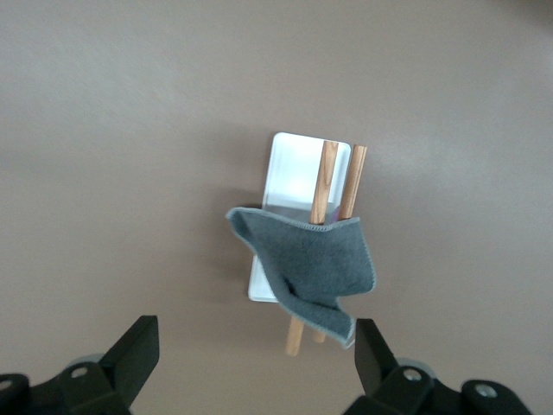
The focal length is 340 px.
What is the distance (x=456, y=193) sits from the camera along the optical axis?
1.665 ft

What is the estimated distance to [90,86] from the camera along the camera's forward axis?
38.6 cm

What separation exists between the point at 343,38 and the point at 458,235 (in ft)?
1.128

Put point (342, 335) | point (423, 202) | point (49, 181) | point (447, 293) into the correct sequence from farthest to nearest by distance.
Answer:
point (447, 293) → point (423, 202) → point (49, 181) → point (342, 335)

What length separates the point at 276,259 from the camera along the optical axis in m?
0.372

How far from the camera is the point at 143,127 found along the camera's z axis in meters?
0.407

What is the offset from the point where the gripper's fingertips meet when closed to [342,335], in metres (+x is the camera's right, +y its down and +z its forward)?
(0.077, 0.068, 0.185)

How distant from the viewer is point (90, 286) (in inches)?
17.47

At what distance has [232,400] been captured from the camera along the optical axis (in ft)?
1.737

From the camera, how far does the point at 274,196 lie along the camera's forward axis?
0.455 metres

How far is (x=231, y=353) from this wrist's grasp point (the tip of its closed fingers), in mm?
381

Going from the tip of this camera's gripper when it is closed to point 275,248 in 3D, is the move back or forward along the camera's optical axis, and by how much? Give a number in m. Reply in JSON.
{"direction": "forward", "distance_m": 0.203}

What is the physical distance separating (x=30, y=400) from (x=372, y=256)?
0.463 meters

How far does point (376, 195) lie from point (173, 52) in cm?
32.6

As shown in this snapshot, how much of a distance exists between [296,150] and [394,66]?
0.172m

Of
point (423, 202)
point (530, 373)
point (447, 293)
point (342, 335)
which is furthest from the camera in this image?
point (530, 373)

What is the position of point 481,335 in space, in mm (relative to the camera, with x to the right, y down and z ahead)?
(358, 219, 587)

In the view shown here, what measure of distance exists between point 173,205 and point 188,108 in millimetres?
124

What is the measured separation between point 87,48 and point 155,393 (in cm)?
47.7

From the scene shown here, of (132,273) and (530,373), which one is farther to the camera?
(530,373)

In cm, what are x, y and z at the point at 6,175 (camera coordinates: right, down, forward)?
(-32.3, -4.3, 39.3)

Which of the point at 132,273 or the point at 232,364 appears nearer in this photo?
the point at 132,273

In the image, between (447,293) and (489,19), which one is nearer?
(489,19)

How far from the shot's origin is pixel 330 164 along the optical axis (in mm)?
326

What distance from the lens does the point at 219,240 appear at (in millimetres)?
460

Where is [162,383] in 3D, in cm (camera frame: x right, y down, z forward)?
(-17.6, 25.9, 49.9)

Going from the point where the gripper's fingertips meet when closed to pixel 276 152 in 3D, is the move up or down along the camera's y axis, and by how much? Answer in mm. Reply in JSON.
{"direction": "up", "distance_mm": 139}
